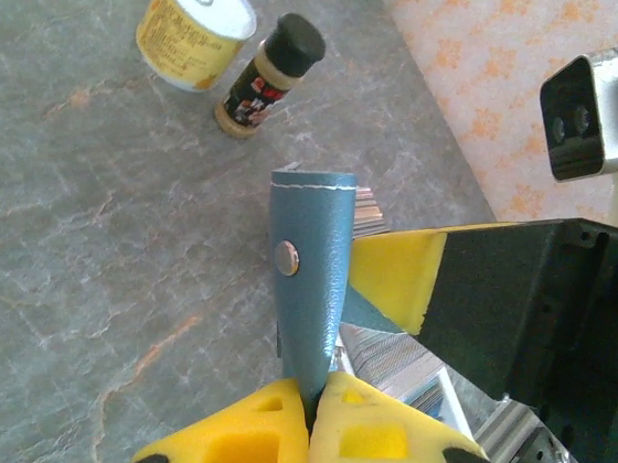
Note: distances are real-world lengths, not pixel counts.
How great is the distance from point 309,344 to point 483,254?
76 millimetres

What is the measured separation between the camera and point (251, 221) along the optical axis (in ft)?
1.131

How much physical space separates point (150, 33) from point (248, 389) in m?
0.272

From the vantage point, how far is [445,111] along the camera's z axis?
758mm

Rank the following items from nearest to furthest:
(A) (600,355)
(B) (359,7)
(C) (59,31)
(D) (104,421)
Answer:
(A) (600,355) < (D) (104,421) < (C) (59,31) < (B) (359,7)

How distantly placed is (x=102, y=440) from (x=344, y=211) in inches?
8.31

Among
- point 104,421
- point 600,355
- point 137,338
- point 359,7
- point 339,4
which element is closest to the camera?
point 600,355

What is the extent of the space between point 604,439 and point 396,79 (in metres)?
0.600

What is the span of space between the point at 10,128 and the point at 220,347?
182mm

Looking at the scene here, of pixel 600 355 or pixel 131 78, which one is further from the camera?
pixel 131 78

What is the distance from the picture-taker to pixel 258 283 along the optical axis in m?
0.324

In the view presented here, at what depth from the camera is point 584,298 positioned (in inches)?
5.17

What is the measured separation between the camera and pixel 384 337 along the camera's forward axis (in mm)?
308

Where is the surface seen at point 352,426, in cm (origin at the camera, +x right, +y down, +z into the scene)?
(0.7, 3.2, 6.9)

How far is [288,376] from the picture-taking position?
86mm

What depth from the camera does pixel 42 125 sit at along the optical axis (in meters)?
0.270

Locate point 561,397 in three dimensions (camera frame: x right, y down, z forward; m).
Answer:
(0.076, 0.050, 0.129)

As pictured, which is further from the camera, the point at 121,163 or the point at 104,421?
the point at 121,163

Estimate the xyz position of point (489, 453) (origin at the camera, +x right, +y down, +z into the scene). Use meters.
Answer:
(0.174, 0.215, 0.410)

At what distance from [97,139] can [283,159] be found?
0.531 ft

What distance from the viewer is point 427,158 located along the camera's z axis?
59.6 cm

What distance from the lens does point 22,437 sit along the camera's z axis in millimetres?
200

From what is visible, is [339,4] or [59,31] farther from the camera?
[339,4]
